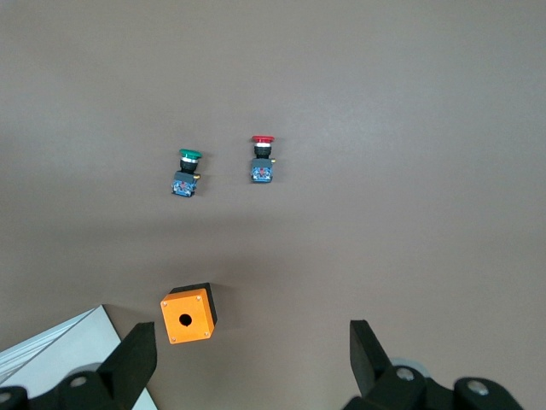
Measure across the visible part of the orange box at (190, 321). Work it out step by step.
Physical size ≈ 9.4 cm
Opposite edges: (184, 287), (194, 340)
Apparent size = sqrt((194 - 184)^2 + (340 - 287)^2) = 54 px
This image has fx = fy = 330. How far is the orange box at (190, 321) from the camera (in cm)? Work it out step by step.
Depth = focal length * physical size / apparent size = 330 * 9.4 / 54 = 57.4 cm
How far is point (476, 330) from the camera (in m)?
0.614
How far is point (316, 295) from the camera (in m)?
0.615
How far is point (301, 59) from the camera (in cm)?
55.9
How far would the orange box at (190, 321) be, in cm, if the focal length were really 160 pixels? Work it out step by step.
Depth = focal length * physical size / apparent size = 160 * 9.4 / 54 = 27.9 cm
